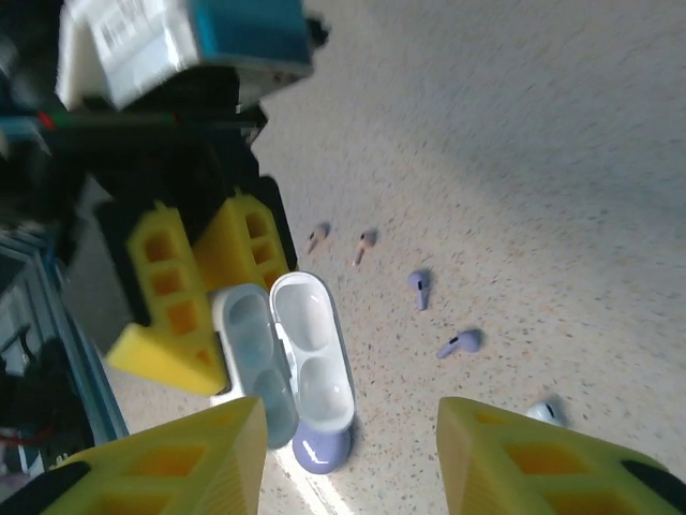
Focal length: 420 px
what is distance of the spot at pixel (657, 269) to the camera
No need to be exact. Maybe 28 centimetres.
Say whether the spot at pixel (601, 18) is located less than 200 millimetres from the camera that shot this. No
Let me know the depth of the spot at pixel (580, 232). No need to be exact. It's about 31 centimetres away.
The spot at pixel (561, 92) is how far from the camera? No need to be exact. It's about 36 centimetres away.
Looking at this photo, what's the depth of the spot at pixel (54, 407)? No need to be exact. Its depth is about 50 centimetres.
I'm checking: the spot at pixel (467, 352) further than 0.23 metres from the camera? Yes
